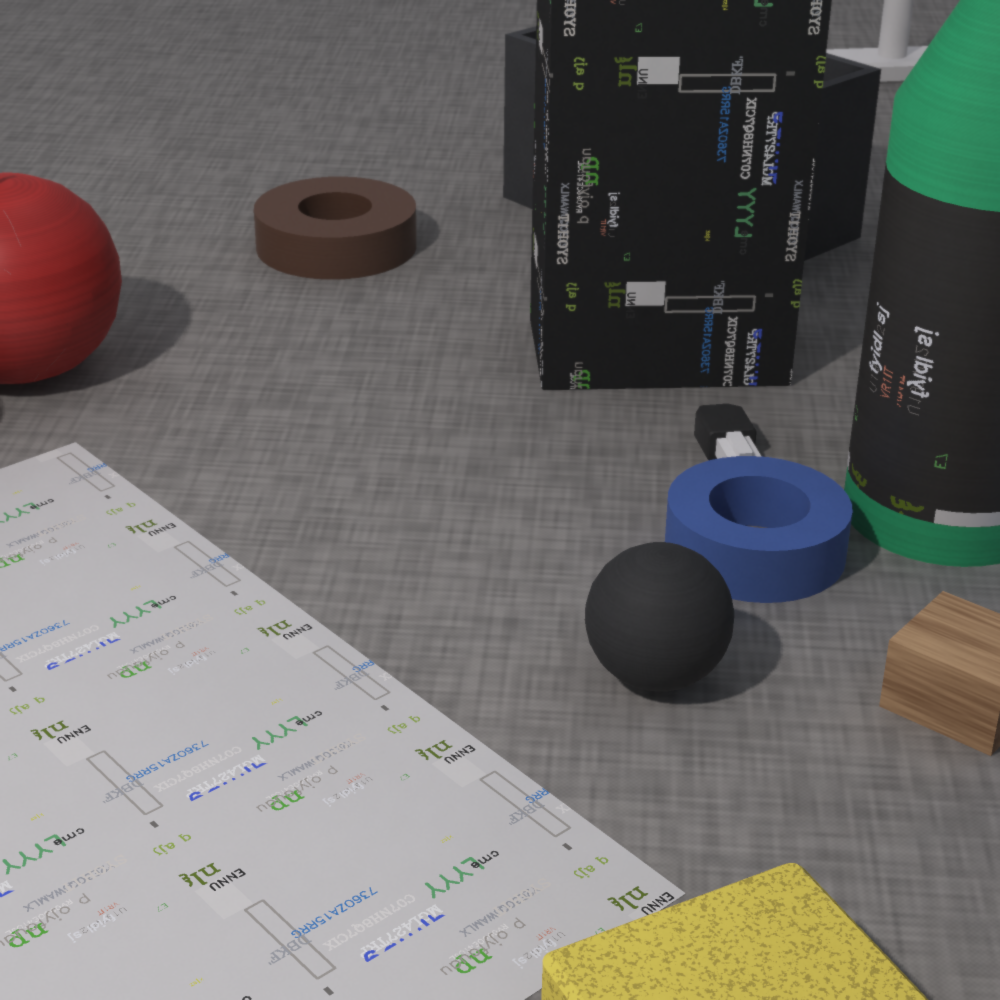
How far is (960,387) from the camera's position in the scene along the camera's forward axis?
540mm

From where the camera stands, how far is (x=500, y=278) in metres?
0.758

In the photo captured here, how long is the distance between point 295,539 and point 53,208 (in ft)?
0.524

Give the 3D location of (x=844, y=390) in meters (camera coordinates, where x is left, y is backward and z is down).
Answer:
(-0.129, -0.674, -0.041)

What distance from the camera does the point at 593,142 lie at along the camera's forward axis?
2.040 feet

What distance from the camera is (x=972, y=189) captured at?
0.510 m

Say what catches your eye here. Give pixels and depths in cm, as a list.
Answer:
- ball (659,616): 48.7 cm

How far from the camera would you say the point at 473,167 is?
2.854ft

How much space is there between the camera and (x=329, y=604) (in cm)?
54.9

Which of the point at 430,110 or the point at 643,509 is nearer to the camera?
the point at 643,509

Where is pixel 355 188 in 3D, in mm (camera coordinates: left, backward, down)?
(64, -793, -137)

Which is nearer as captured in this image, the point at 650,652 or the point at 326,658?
the point at 650,652

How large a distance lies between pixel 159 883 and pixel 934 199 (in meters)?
0.287

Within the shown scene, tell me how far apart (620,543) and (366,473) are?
0.313 feet

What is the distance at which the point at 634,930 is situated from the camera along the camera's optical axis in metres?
0.389

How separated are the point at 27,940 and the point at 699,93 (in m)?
0.357

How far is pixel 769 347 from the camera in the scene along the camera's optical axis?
0.667 m

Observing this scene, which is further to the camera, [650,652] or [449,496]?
[449,496]
